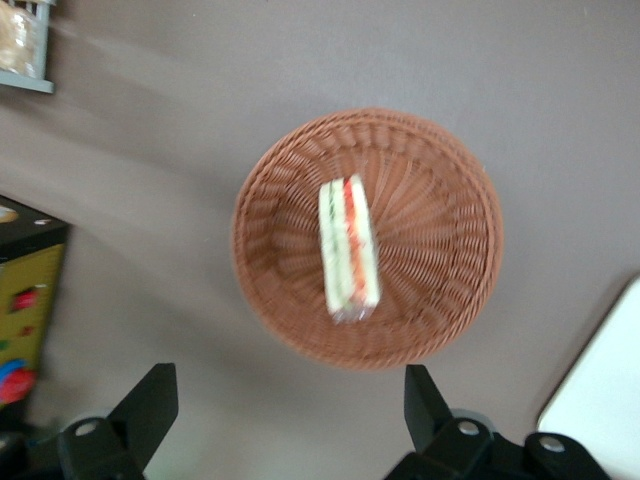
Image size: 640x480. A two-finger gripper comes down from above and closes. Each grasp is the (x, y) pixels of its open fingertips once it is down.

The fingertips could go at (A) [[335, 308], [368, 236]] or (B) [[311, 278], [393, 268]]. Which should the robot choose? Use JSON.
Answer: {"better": "B", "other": "slips"}

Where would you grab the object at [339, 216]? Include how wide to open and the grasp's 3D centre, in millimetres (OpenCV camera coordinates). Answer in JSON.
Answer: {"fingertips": [[314, 271], [386, 254]], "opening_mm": 73, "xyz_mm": [26, 17, 381]}

